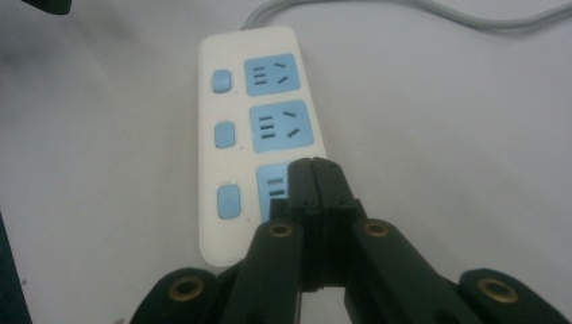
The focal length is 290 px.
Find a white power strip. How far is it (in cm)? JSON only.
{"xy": [259, 128], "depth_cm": 17.1}
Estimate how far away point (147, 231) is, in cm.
17.6
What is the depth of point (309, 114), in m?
0.17
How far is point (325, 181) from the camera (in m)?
0.09
